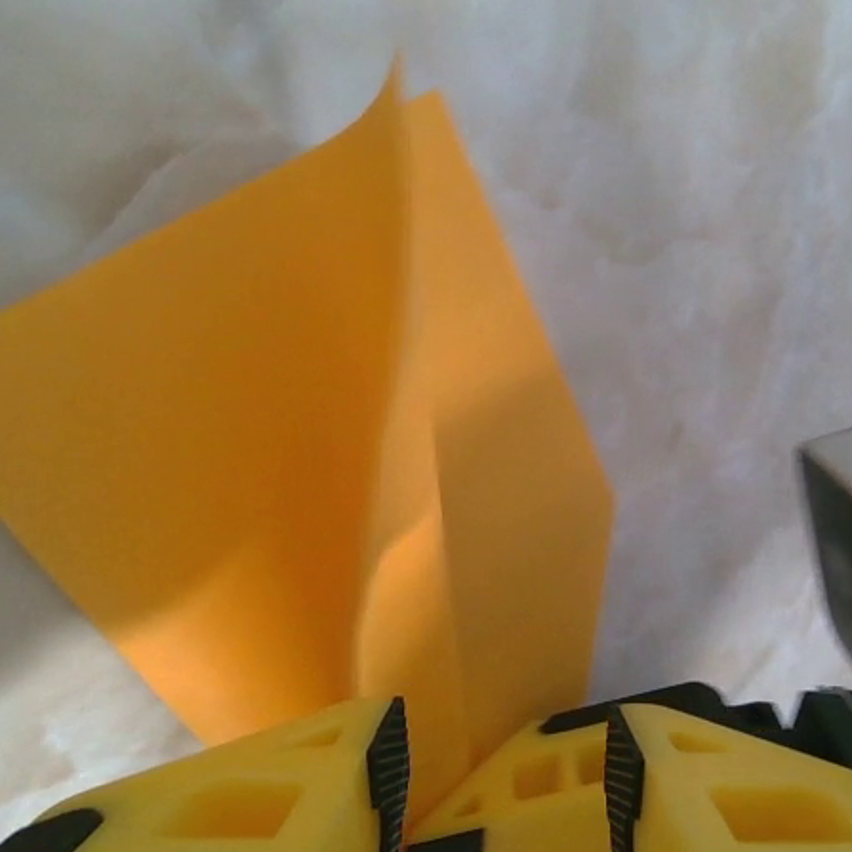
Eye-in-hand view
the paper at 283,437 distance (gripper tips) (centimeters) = 6
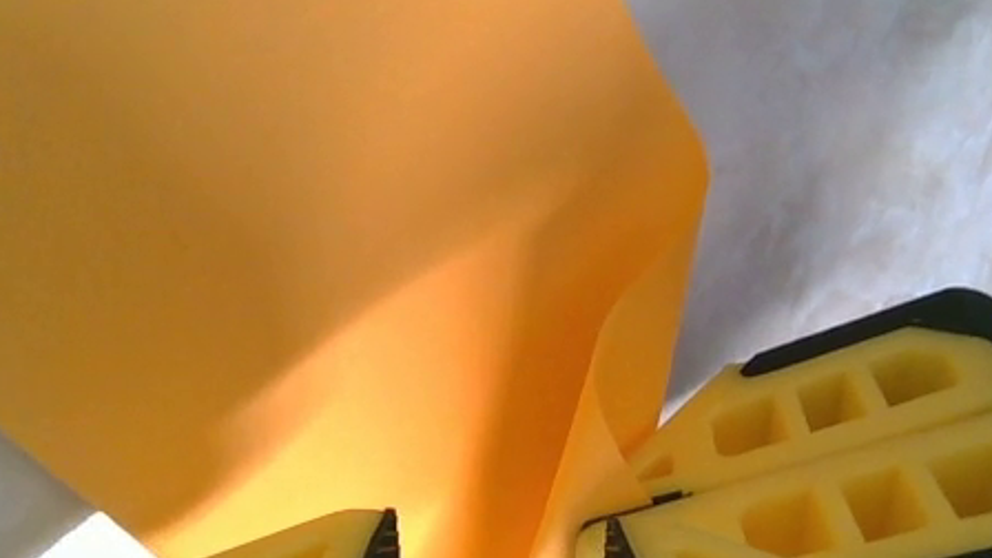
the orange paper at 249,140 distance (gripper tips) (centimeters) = 5
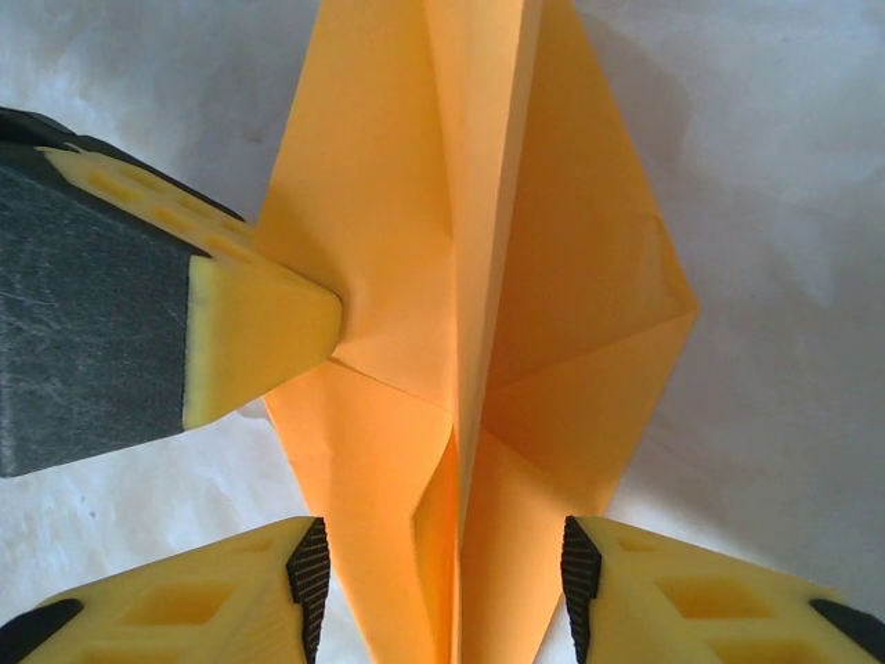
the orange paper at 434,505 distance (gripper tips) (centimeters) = 4
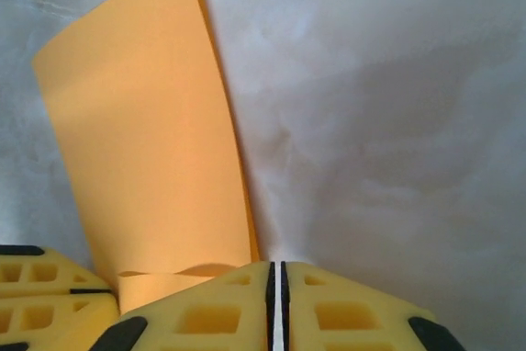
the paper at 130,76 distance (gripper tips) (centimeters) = 9
